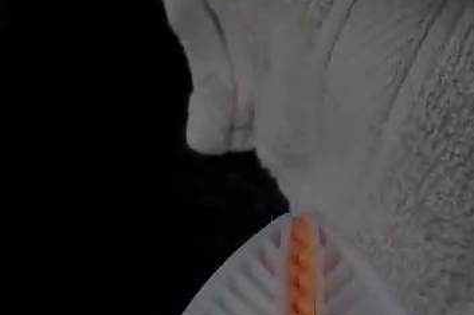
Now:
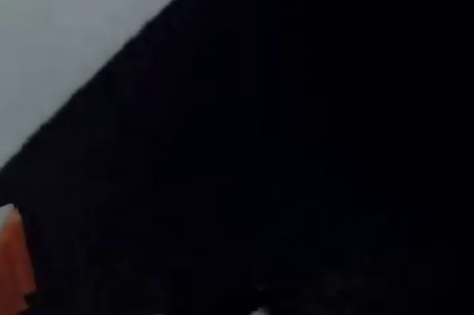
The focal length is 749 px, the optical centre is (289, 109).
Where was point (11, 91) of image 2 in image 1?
out of view
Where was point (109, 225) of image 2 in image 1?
out of view
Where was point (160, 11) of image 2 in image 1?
out of view
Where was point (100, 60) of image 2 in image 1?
out of view
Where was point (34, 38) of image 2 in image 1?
out of view
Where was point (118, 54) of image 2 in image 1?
out of view
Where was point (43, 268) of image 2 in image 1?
out of view
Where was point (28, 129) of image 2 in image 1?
out of view
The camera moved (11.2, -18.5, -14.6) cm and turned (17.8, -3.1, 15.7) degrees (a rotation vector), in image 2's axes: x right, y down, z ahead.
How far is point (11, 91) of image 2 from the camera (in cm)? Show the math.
In image 1: out of view, so can't triangulate
Estimated depth ≈ 58.2 cm
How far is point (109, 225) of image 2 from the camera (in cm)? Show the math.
In image 1: out of view, so can't triangulate
Estimated depth ≈ 46.7 cm
